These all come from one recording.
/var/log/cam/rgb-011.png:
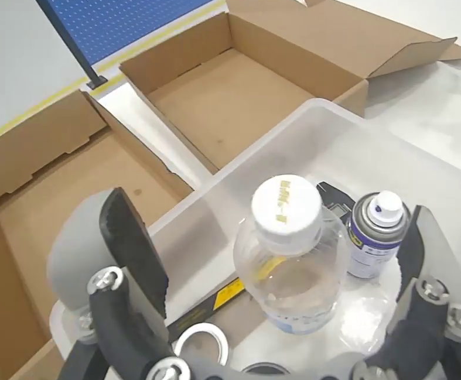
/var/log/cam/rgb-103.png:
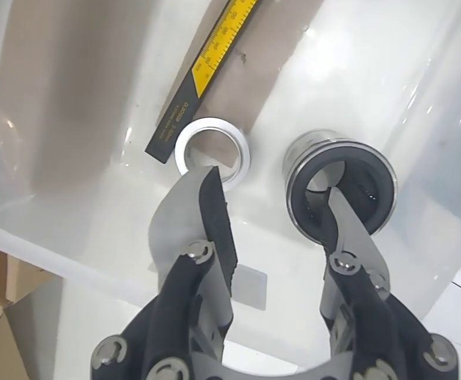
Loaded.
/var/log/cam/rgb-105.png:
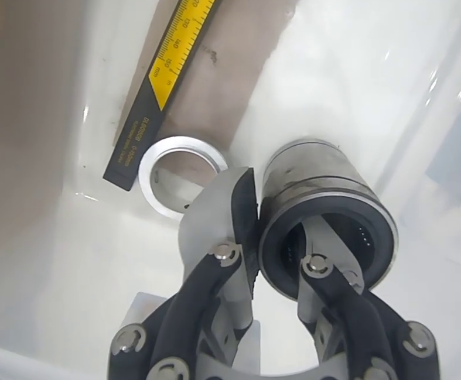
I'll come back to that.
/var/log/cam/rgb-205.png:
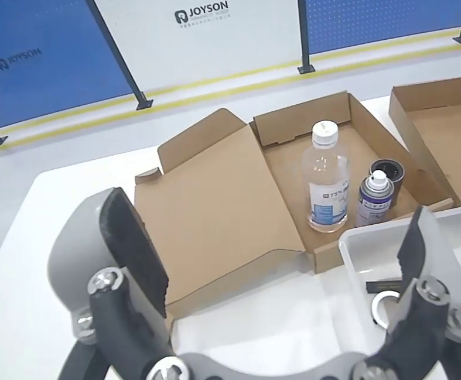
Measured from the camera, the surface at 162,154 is 23.1 inches away.
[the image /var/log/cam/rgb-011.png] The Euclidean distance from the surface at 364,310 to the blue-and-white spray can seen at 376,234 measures 4.2 inches.
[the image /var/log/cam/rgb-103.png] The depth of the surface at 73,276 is 5.0 inches.
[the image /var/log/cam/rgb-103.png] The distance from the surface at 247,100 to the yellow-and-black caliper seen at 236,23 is 1.8 inches.
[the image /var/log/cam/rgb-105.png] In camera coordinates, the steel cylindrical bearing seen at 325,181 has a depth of 4.2 inches.
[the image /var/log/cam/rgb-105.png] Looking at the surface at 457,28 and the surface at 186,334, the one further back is the surface at 457,28.
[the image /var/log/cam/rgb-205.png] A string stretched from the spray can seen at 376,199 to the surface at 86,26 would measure 100.5 inches.
